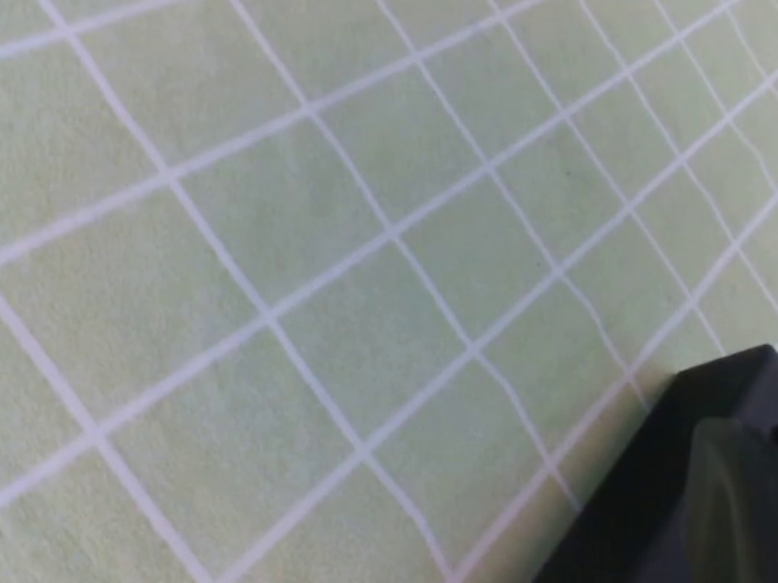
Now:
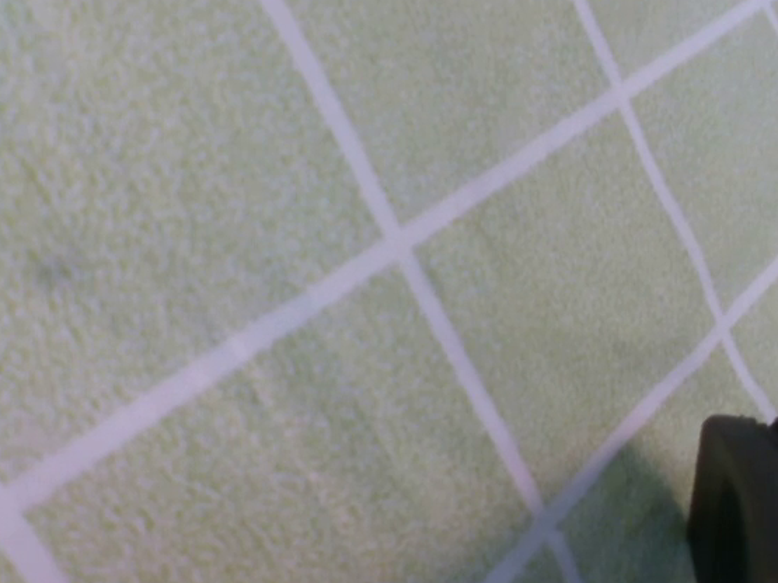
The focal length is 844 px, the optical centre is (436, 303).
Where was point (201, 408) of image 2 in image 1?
out of view
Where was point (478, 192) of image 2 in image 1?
[155, 397]
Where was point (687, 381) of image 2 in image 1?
[330, 491]
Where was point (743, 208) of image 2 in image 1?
[377, 372]
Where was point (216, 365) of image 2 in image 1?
out of view
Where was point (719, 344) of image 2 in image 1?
[361, 462]
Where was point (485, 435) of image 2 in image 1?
[163, 541]
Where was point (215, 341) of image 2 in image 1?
out of view
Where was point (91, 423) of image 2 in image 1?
out of view
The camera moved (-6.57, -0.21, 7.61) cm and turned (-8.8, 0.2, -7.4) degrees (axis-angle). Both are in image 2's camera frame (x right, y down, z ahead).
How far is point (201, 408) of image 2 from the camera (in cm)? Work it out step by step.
Same point in image 1: out of view, so can't triangulate
Estimated depth: about 8.0 cm
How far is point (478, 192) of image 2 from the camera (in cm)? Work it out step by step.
Same point in image 1: (155, 397)
Lens distortion: small
Without the rotation = (155, 397) rotated by (8.8, -0.2, 7.4) degrees = (151, 230)
Disparity in x = 151 - 478 = -327 px
Pixels from centre = 151 - 436 = -285 px
Depth = (focal length * move right - pixels from centre * move ahead) / disparity = (844 * (-6.57) - (-285) * 7.61) / (-327) = (-5545.08 - (-2168.85)) / (-327) = -3376.23 / (-327) = 10.3 cm
